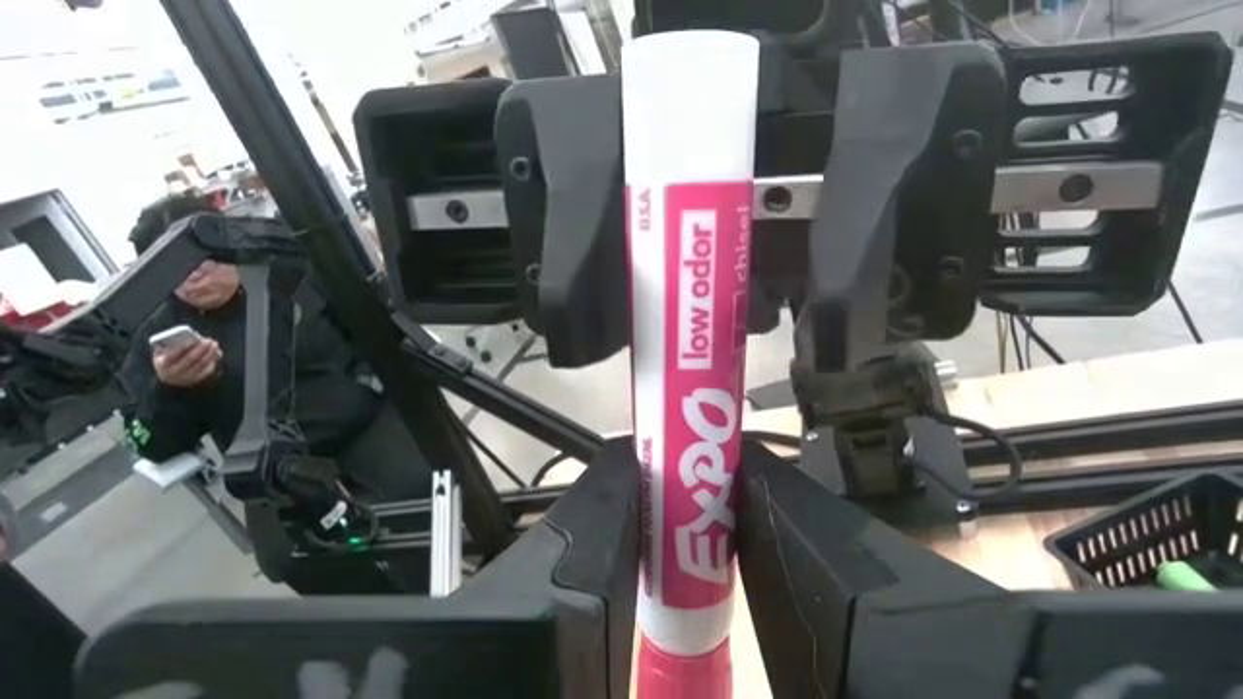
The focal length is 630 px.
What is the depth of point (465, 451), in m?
0.57
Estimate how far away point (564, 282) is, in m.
0.09
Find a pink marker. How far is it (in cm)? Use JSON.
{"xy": [688, 68], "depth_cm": 7.6}
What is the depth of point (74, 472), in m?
2.96
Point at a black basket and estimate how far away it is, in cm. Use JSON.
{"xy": [1179, 523], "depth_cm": 36.6}
